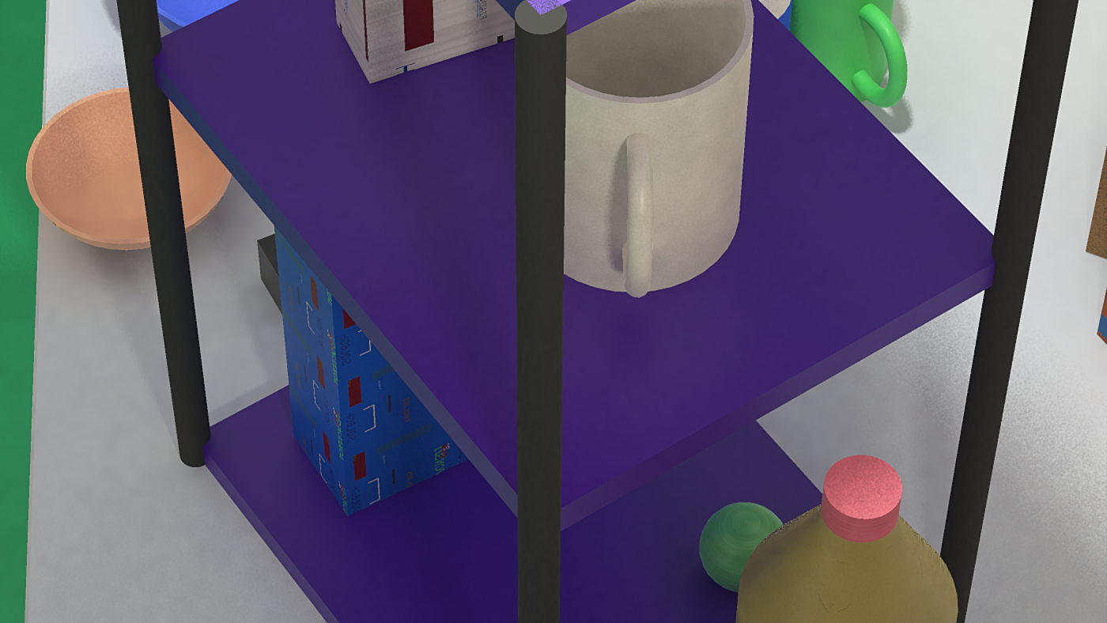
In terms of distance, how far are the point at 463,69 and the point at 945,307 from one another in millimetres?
232

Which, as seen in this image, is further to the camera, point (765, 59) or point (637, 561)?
point (637, 561)

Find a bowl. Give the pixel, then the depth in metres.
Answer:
(105, 173), 1.796 metres

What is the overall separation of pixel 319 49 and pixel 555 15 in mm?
387

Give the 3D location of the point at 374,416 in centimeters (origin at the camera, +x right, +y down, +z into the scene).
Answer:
(-8.4, 4.9, 159.6)

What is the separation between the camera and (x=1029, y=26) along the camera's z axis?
1279 mm

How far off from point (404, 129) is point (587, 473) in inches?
7.61

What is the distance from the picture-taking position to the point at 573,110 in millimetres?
1297

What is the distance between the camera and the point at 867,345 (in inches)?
53.78

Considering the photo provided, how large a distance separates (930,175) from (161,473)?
18.23 inches

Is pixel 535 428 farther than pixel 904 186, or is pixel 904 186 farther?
pixel 904 186

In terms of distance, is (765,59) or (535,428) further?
(765,59)

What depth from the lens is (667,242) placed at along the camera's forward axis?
1.35 meters

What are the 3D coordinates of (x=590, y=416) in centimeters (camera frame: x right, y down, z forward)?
(1.4, 4.1, 133.3)

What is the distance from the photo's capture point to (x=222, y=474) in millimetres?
1664

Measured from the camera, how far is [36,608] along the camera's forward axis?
163.1cm

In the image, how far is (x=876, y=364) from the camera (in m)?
1.73

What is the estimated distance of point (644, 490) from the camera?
1657 mm
